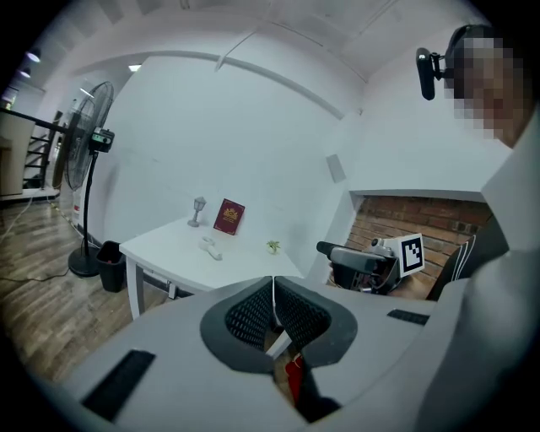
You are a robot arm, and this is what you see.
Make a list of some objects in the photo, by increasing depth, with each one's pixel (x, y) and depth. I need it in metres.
1. gray lamp figurine: [199, 203], 0.692 m
2. small green potted plant: [272, 246], 0.822 m
3. dark red book: [230, 213], 0.857 m

